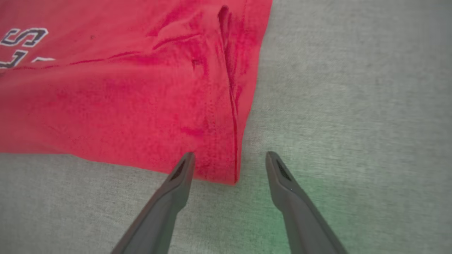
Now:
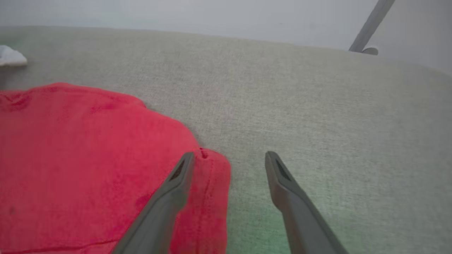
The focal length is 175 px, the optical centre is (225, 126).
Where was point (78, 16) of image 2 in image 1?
out of view
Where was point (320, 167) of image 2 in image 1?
[370, 66]
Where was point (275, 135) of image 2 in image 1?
[318, 35]
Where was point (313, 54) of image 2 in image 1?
out of view
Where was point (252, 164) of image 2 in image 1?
[292, 67]
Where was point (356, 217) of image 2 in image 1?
[407, 114]
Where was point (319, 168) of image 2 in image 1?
[368, 66]
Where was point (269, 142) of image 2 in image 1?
[311, 43]
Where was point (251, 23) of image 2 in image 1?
out of view
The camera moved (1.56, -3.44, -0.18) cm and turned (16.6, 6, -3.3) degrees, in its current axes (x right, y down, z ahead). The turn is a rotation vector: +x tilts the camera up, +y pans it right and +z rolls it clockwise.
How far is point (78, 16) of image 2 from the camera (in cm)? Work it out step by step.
Same point in image 1: out of view, so can't triangulate
Estimated depth ≈ 42.2 cm
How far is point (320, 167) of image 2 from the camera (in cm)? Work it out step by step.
Same point in image 1: (370, 66)
Lens distortion: small
Corrected for the turn = (370, 66) rotated by (-16.6, -6, 3.3) degrees = (337, 128)
Parallax in y = 128 - 167 = -39 px
Pixels from centre = 128 - 126 = 2 px
Depth = (focal length * move down - pixels from centre * move ahead) / parallax = (175 * (-3.44) - 2 * (-0.18)) / (-39) = (-602 - (-0.36)) / (-39) = -601.64 / (-39) = 15.4 cm
